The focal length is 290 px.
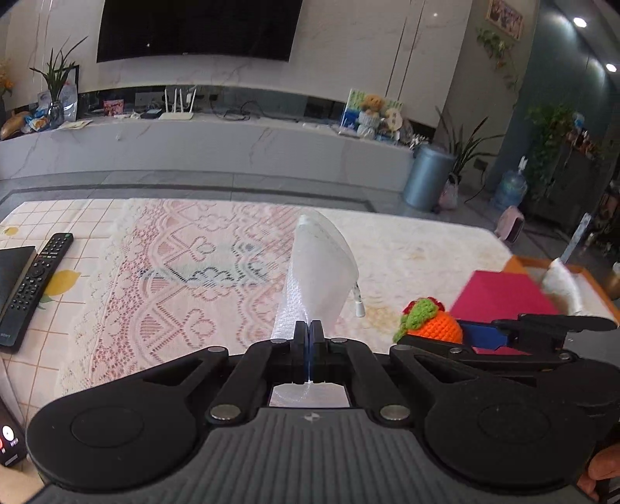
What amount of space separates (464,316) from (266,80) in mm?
1734

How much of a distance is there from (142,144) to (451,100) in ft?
6.941

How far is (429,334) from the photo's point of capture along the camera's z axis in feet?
0.557

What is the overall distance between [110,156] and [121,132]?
0.167 m

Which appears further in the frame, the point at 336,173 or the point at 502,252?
the point at 336,173

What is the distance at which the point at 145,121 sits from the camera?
1.276 metres

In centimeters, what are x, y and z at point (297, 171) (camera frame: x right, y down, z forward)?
(-8.0, -52.6, 167.3)

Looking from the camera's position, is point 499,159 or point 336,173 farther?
point 499,159

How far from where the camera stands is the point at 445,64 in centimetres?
155.7

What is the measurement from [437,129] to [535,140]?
1.188 meters

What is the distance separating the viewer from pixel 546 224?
2459 mm

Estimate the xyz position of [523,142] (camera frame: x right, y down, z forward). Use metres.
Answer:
(1.991, -1.104, 2.015)

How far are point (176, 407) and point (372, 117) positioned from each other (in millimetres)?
1893

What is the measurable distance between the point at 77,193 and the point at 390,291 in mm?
1613

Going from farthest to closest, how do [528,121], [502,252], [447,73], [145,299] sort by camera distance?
[528,121] > [447,73] > [502,252] > [145,299]

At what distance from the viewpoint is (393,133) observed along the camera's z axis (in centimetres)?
175.0

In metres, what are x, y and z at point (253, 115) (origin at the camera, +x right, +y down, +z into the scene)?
(-0.354, -0.885, 1.601)

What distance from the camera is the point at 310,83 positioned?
5.131 feet

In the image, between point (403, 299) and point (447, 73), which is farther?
point (447, 73)

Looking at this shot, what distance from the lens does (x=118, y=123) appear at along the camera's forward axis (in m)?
1.228

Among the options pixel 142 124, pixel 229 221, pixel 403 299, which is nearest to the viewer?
pixel 403 299

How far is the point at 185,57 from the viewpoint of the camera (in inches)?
50.71

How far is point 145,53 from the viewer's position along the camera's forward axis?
3.738 ft
